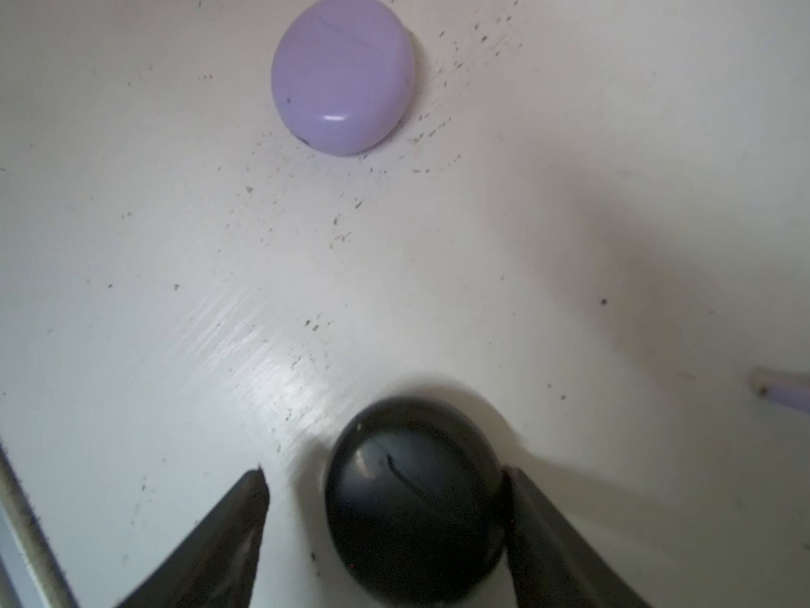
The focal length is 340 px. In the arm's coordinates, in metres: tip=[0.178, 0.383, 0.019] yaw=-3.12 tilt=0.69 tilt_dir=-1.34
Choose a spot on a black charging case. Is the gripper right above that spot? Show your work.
Black charging case: pixel (412, 505)
Going straight down, the gripper lands at: (378, 489)
Offset right in the image: about 0.010 m
Offset up in the image: about -0.001 m
Image right, in the arm's axes = (cos(yaw), sin(yaw)) = (cos(-3.12), sin(-3.12)) = (-1.000, -0.022)
Image up, in the arm's axes = (-sin(yaw), cos(yaw)) = (0.022, -1.000)
Move = offset right * image right + offset up * image up = 0.010 * (-1.000, -0.022) + (-0.001) * (0.022, -1.000) = (-0.010, 0.001) m
New position = tip + move = (0.178, 0.383) + (-0.010, 0.001) = (0.168, 0.384) m
Distance to move = sqrt((-0.010)^2 + 0.001^2) = 0.010 m
Lined up (within 0.02 m)? 0.010 < 0.02, so yes
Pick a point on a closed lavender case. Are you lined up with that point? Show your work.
Closed lavender case: pixel (342, 74)
Going straight down, the gripper lands at: (378, 489)
Offset right in the image: about -0.009 m
Offset up in the image: about 0.116 m
Image right, in the arm's axes = (cos(yaw), sin(yaw)) = (cos(-3.12), sin(-3.12)) = (-1.000, -0.022)
Image up, in the arm's axes = (-sin(yaw), cos(yaw)) = (0.022, -1.000)
Move = offset right * image right + offset up * image up = -0.009 * (-1.000, -0.022) + 0.116 * (0.022, -1.000) = (0.012, -0.116) m
New position = tip + move = (0.178, 0.383) + (0.012, -0.116) = (0.190, 0.267) m
Distance to move = sqrt(0.012^2 + (-0.116)^2) = 0.117 m
Lined up (within 0.02 m)? 0.117 >= 0.02, so no
